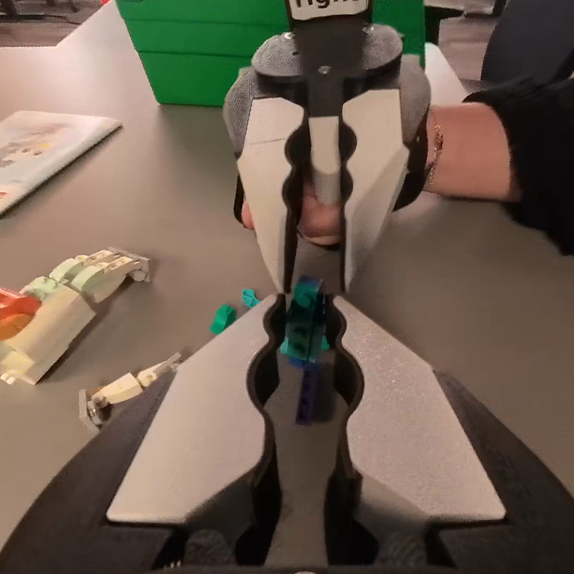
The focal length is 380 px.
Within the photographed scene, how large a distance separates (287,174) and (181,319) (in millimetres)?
126

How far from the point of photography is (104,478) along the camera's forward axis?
0.067m

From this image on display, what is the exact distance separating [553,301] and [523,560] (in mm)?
234

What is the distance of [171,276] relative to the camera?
0.886ft

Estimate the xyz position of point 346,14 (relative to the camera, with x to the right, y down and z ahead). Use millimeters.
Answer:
(32, -135, 216)

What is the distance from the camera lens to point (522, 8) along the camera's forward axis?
90.9 cm

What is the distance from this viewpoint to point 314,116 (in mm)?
204

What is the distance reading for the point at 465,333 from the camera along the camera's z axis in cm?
22.3

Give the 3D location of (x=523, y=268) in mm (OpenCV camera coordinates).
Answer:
(165, -10, 260)

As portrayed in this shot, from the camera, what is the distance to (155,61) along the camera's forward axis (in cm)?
43.1

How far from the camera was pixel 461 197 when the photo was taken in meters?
0.319

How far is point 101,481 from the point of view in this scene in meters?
0.067

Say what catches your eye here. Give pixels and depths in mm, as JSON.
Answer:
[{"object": "green plastic bin", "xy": [209, 30], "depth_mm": 400}]
